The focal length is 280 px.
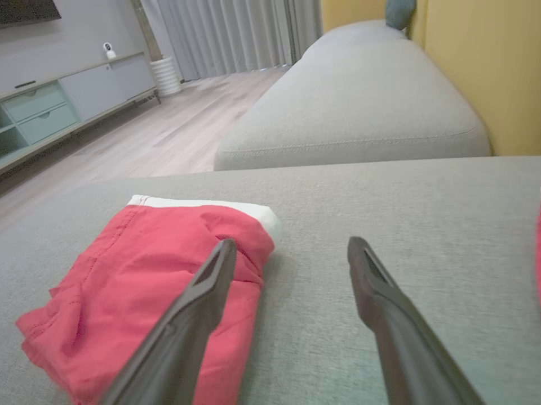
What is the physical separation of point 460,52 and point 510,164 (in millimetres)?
553

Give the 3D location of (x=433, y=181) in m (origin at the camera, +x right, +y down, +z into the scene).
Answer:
(0.172, -0.022, 0.284)

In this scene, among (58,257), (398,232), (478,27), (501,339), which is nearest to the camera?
(501,339)

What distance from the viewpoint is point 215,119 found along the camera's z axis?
2.092 m

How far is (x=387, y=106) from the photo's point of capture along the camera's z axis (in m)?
0.552

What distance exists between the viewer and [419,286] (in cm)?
17.7

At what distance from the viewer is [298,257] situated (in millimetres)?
227

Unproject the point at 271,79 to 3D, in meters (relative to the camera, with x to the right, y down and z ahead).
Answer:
(0.013, -1.229, 2.889)

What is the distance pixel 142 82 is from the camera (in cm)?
280.2

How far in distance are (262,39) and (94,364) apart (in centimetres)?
383.2

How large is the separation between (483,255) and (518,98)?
0.384 m

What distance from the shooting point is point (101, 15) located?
276.9 centimetres

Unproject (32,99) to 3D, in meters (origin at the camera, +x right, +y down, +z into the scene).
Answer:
(-1.549, -0.670, 1.905)

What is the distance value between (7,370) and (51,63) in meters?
2.911

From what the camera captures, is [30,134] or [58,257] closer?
[58,257]

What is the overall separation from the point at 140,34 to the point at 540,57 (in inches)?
147.03

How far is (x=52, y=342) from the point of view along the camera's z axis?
0.504ft

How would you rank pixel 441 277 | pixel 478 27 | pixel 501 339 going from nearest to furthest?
pixel 501 339, pixel 441 277, pixel 478 27

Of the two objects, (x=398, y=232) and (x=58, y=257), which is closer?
(x=398, y=232)

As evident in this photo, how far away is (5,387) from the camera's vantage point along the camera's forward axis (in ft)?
0.648

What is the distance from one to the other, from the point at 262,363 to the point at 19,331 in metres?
0.230

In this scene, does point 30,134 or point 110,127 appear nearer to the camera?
point 30,134

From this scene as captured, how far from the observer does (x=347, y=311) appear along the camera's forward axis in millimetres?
175
